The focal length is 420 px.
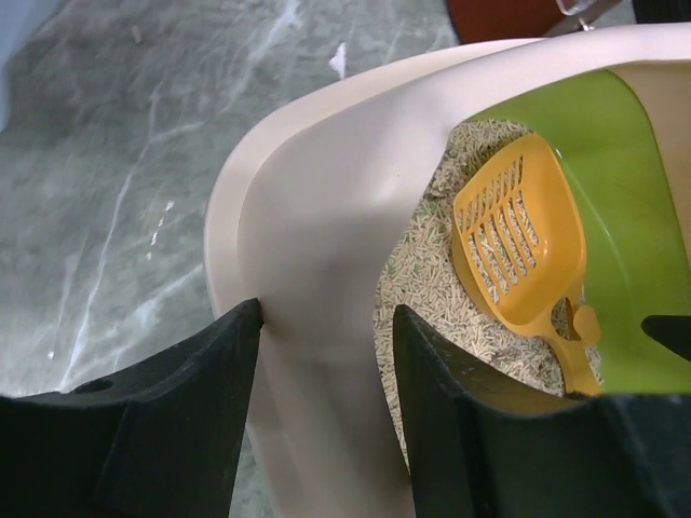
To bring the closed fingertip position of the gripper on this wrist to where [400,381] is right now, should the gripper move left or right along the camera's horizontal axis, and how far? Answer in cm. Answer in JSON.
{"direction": "right", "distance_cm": 2.3}

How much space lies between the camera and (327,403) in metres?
0.14

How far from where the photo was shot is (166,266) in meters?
0.23

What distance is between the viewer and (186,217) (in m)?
0.23

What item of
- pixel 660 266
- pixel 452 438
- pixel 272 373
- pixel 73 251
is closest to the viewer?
pixel 452 438

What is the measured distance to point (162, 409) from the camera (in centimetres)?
7.1

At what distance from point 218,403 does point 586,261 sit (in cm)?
31.2

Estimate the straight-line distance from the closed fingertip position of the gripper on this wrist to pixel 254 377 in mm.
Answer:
35

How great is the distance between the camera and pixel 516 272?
300 mm

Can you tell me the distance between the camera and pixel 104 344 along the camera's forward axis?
0.22 metres

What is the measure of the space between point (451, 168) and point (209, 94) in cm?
15.4

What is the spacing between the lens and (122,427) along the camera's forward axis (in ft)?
0.19

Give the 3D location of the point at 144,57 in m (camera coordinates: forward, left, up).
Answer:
(0.224, 0.107, 0.109)

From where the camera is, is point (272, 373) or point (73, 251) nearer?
point (272, 373)

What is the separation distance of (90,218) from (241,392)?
0.15 metres

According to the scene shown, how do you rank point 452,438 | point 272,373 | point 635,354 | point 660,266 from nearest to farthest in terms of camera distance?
point 452,438 < point 272,373 < point 660,266 < point 635,354

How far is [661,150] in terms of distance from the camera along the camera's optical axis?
26.6 centimetres

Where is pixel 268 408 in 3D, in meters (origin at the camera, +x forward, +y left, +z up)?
(0.150, 0.027, -0.052)

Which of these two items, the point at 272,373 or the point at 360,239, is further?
the point at 272,373

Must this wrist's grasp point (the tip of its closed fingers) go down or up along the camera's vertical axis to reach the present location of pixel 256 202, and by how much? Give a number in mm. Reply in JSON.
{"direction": "up", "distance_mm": 39}

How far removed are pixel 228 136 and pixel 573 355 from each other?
0.949 feet

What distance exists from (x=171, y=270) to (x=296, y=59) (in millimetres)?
145

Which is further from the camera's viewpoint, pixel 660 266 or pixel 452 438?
pixel 660 266

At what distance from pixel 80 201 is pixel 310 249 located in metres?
0.15

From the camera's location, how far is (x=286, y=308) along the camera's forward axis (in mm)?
139

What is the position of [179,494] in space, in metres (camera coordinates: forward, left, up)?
(0.080, 0.031, -0.044)

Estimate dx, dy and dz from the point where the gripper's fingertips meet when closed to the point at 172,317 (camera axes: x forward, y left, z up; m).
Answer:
(0.081, 0.088, -0.013)
